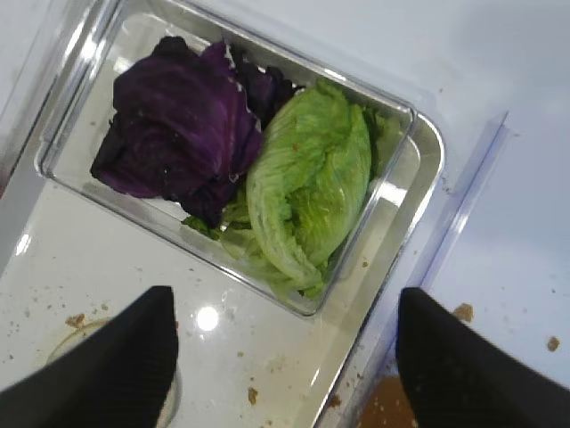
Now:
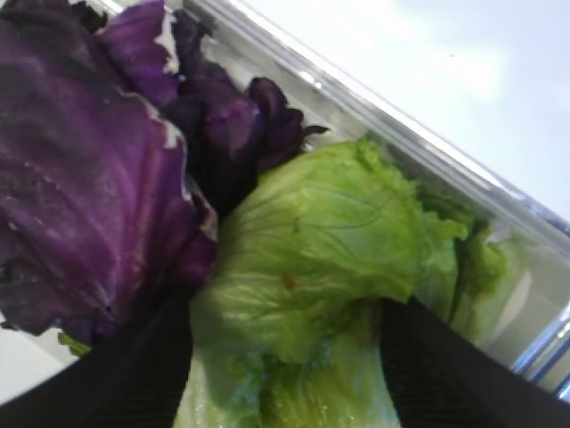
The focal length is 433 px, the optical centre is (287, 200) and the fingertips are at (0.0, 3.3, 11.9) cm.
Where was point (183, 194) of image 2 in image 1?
[247, 110]
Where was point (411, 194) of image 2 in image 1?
[343, 99]
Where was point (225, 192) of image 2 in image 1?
[262, 116]
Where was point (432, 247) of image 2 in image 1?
[354, 119]
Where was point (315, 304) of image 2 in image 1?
[309, 154]
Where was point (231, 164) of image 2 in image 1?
[263, 104]
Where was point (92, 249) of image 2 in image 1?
[210, 140]
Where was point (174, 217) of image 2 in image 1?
[244, 120]
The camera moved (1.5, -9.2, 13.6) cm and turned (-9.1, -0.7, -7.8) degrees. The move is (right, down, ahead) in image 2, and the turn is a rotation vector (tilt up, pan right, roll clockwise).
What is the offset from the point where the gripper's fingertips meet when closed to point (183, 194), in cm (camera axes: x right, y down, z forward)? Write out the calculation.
Same point in image 1: (247, 110)
Lens distortion: small
With the camera's turn undone = (247, 110) rotated by (9.1, 0.7, 7.8) degrees = (269, 31)
Disparity in y = 31 - 194 = -163 px
Pixels from centre = 31 - 200 = -169 px
Depth = (focal length * move down - pixels from centre * move ahead) / disparity = (433 * (-9.2) - (-169) * 13.6) / (-163) = (-3983.6 - (-2298.4)) / (-163) = -1685.2 / (-163) = 10.3 cm
Right of the camera = (x - centre x) * depth / focal length = (183 - 287) * 10.3 / 433 = -2.5 cm
Down from the camera = (y - centre y) * depth / focal length = (194 - 200) * 10.3 / 433 = -0.1 cm
From the fingertips = (right, down, depth) - fingertips = (-2.5, -0.1, 10.3) - (0.0, 3.3, 11.9) = (-2.5, -3.4, -1.6) cm
If I closed now, would that point be between the fingertips? no
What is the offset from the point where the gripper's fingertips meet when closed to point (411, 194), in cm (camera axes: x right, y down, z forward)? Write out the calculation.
Same point in image 1: (343, 99)
Lens distortion: small
With the camera's turn undone = (343, 99) rotated by (9.1, 0.7, 7.8) degrees = (370, 33)
Disparity in y = 33 - 194 = -161 px
Pixels from centre = 33 - 200 = -167 px
Depth = (focal length * move down - pixels from centre * move ahead) / disparity = (433 * (-9.2) - (-167) * 13.6) / (-161) = (-3983.6 - (-2271.2)) / (-161) = -1712.4 / (-161) = 10.6 cm
Right of the camera = (x - centre x) * depth / focal length = (411 - 287) * 10.6 / 433 = 3.0 cm
Down from the camera = (y - centre y) * depth / focal length = (194 - 200) * 10.6 / 433 = -0.1 cm
From the fingertips = (right, down, depth) - fingertips = (3.0, -0.1, 10.6) - (0.0, 3.3, 11.9) = (3.0, -3.4, -1.3) cm
If I closed now, would that point be between the fingertips? no
